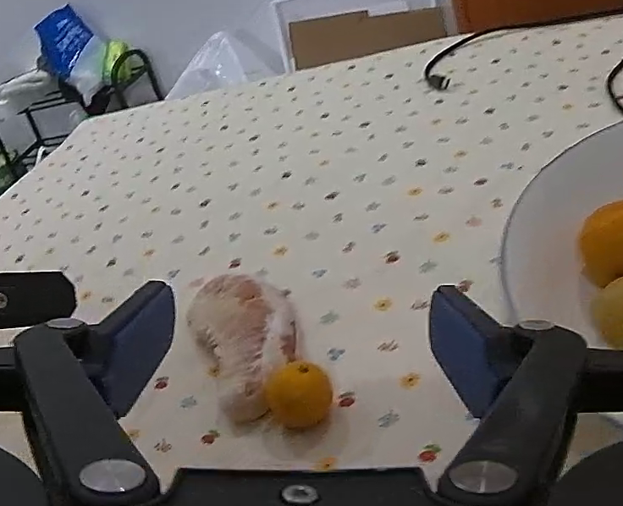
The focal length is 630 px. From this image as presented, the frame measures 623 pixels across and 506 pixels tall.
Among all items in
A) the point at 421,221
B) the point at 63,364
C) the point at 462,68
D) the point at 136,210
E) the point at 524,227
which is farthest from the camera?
the point at 462,68

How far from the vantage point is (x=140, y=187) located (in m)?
0.462

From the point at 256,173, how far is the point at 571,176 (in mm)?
222

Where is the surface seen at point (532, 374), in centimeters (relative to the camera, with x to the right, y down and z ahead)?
(3.1, 1.8, 8.4)

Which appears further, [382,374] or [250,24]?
[250,24]

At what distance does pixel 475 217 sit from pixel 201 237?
162 mm

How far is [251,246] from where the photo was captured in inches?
14.01

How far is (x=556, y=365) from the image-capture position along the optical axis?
0.285ft

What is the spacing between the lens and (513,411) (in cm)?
7.5

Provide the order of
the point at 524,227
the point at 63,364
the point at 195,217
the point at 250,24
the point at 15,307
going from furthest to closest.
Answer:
the point at 250,24 → the point at 195,217 → the point at 524,227 → the point at 15,307 → the point at 63,364

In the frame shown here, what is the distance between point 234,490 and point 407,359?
19.9 centimetres

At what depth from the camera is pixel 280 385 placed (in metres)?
0.236

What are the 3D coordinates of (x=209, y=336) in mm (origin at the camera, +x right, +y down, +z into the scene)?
(-45, 38, 282)

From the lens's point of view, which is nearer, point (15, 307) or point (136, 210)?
point (15, 307)

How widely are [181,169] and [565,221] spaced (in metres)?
0.298

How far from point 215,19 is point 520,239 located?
1737 mm

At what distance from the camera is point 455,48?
0.504m

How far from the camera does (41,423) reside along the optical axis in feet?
0.229

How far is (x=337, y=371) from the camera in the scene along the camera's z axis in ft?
0.851

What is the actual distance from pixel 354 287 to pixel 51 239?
24.3 cm

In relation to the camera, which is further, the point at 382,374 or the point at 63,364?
the point at 382,374

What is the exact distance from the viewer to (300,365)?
0.240 m

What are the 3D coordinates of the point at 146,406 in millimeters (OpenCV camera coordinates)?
(-72, 70, 271)
